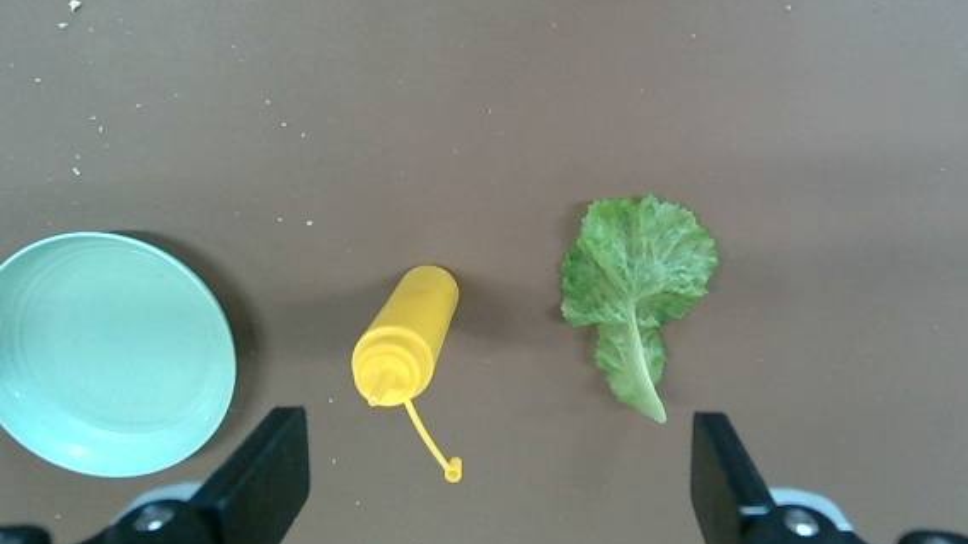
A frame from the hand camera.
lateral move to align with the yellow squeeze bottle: 73 millimeters left
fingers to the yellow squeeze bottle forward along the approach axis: 200 millimeters
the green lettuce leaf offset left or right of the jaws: 83 millimeters right
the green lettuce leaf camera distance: 499 millimeters
